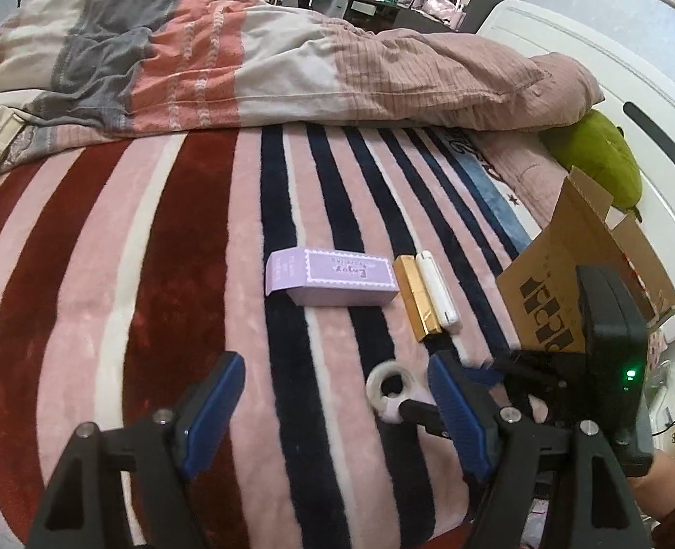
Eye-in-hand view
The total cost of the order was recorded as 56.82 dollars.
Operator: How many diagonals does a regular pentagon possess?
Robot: A regular pentagon possesses five diagonals.
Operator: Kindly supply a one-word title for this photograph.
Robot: Bedspread
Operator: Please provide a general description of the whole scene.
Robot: The photograph shows a bed with a striped covering, on which several small objects and boxes have been placed. A rumpled quilt lies across the far side, near a pale headboard and a green plush item. Dark gripper jaws with blue pads extend into the foreground.
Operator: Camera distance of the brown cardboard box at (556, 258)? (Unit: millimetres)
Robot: 245
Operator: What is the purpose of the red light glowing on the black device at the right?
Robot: The light glowing on the black device is green rather than red, and its purpose is not evident from the photograph.
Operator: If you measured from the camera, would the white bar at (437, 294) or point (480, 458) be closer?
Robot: point (480, 458)
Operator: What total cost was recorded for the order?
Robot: 56.82 dollars
